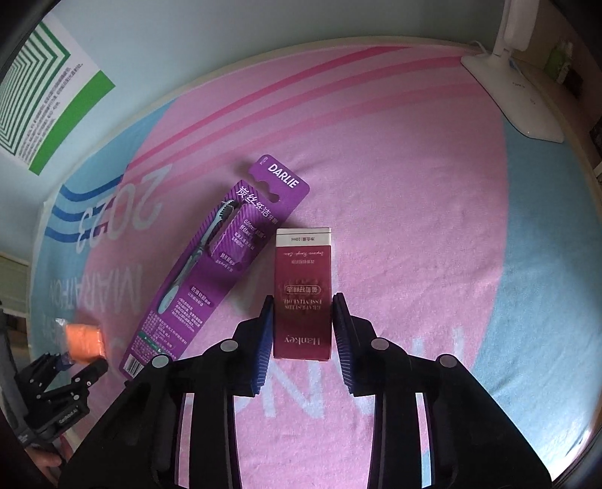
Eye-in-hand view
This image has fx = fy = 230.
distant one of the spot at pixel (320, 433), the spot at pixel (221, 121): spot at pixel (221, 121)
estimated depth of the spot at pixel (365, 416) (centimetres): 11
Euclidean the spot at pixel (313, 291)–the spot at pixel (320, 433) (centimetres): 10
